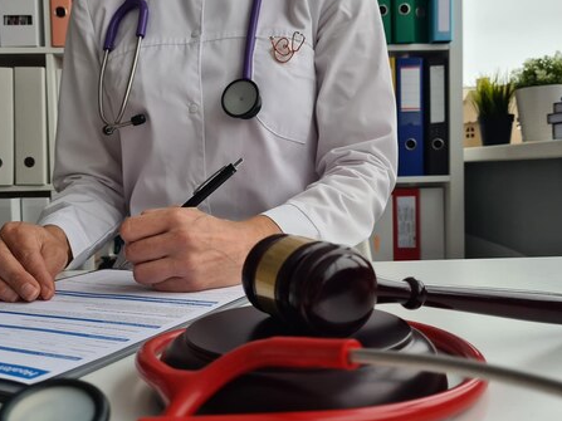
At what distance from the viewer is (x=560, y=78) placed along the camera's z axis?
1.73 m

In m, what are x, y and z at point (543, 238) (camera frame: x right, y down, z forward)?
(0.68, 0.07, 1.55)

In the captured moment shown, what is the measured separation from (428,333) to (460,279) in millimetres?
303

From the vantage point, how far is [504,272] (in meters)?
0.74

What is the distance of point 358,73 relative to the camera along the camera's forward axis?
949 mm

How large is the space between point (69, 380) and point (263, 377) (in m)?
0.09

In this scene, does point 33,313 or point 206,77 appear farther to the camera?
point 206,77

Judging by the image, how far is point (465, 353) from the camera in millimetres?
362

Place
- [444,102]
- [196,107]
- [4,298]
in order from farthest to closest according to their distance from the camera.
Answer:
[444,102] > [196,107] > [4,298]

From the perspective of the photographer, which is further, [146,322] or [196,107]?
[196,107]

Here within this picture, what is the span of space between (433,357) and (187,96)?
0.82 metres

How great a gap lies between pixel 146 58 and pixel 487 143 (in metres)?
1.26

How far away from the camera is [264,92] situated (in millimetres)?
971

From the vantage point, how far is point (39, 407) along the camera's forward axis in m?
0.23

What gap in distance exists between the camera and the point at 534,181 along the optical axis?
1.59 m

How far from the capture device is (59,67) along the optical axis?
72.4 inches

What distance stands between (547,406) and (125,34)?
93 centimetres

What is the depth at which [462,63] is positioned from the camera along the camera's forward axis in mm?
1825

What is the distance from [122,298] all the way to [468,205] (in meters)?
1.68

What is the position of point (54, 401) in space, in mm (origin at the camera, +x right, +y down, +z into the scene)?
(-88, 74, 232)

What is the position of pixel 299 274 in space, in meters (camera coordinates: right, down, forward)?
(0.01, 0.03, 0.31)

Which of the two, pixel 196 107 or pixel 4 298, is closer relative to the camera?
pixel 4 298

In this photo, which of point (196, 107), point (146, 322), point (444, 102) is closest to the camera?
point (146, 322)
